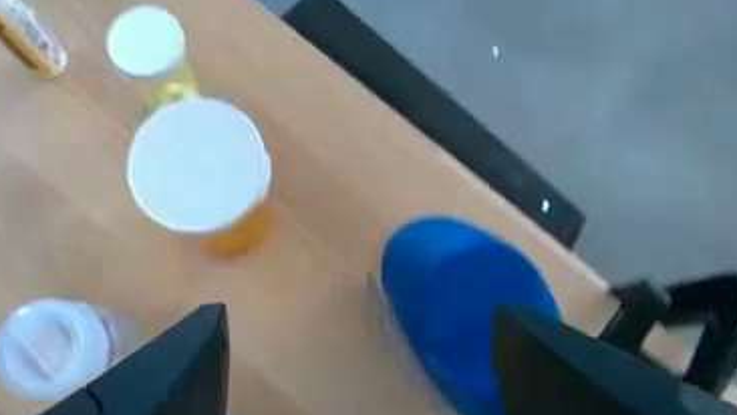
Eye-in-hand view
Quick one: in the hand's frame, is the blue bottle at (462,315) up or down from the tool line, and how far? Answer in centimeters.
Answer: 2.9 cm down
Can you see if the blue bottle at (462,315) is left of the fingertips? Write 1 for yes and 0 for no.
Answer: 0
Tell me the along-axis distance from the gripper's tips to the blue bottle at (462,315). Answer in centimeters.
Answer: approximately 5.7 cm
